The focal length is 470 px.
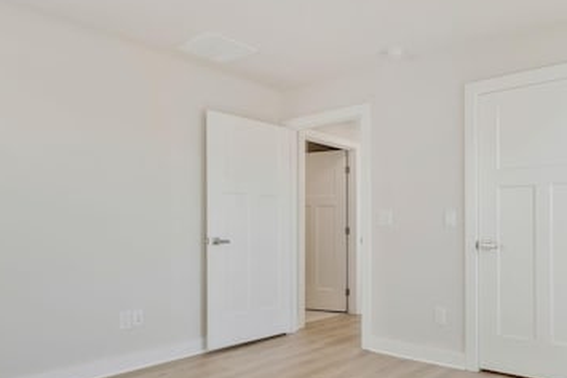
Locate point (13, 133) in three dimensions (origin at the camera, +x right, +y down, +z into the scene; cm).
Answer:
(-159, -31, 314)

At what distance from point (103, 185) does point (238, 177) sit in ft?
3.65

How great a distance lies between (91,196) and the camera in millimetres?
3429

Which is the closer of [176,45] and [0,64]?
[0,64]

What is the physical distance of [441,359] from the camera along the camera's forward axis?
10.8 feet

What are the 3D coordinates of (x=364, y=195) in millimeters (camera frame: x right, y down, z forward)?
(703, 60, 3927)

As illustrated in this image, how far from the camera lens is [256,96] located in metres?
4.56

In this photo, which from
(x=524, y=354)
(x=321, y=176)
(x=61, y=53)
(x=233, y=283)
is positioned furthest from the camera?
(x=321, y=176)

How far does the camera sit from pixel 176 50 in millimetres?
3838

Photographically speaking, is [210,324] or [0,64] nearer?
[0,64]

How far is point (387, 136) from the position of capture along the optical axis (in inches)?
151

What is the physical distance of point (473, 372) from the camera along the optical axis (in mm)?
3058

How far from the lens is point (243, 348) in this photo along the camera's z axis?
396 cm

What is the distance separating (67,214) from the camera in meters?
3.31

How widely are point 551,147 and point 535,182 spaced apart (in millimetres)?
241

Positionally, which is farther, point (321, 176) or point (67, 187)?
point (321, 176)

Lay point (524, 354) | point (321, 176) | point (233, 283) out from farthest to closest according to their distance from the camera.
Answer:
point (321, 176), point (233, 283), point (524, 354)

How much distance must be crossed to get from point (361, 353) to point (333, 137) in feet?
8.49

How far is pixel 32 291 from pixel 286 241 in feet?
6.93

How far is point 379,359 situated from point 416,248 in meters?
0.93

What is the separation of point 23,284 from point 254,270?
174 centimetres

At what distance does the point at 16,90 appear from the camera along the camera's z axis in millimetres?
3184

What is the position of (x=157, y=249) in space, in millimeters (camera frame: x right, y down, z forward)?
(-939, 480, 3727)
